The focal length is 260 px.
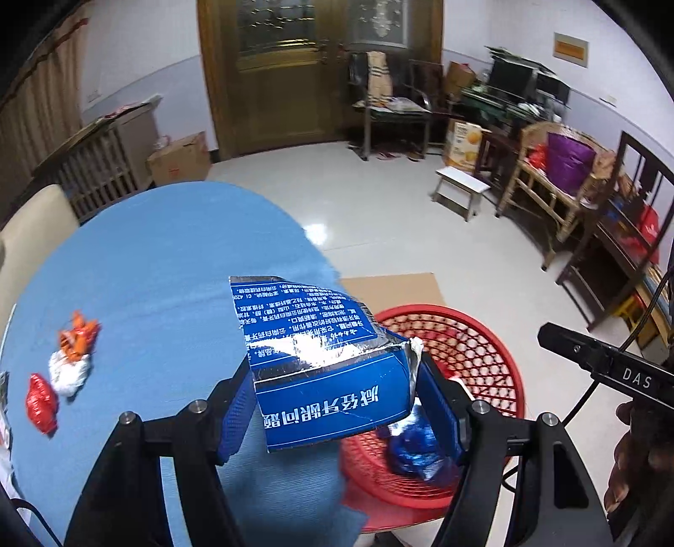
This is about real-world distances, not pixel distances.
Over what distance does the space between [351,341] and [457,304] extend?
3.384 ft

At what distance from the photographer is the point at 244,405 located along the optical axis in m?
0.088

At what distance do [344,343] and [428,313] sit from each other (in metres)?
0.238

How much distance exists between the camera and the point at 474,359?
0.310m

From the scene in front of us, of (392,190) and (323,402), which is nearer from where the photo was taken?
(323,402)

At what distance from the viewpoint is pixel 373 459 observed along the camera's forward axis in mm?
273

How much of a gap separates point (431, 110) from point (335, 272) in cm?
210.6

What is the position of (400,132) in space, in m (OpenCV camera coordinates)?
(0.665, -1.611, 2.249)

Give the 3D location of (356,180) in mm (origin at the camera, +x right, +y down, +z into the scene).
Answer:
(147, -760, 1701)

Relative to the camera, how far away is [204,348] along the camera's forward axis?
228mm

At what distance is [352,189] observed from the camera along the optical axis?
1614mm

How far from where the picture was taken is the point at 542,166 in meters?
1.044

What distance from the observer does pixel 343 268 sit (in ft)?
3.801

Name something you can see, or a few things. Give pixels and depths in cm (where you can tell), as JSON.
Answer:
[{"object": "red wrapper", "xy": [41, 404]}, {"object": "white crumpled ball", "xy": [69, 373]}, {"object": "torn blue carton", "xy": [332, 391], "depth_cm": 9.8}, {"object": "blue-clothed table", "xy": [147, 261], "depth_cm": 31.7}, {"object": "red mesh basket", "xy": [484, 333]}, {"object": "orange wrapper", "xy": [78, 335]}]

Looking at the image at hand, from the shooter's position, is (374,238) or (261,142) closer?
(374,238)

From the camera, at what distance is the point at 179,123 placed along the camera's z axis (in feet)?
5.557

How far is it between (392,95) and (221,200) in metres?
2.292

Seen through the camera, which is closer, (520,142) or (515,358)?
(515,358)
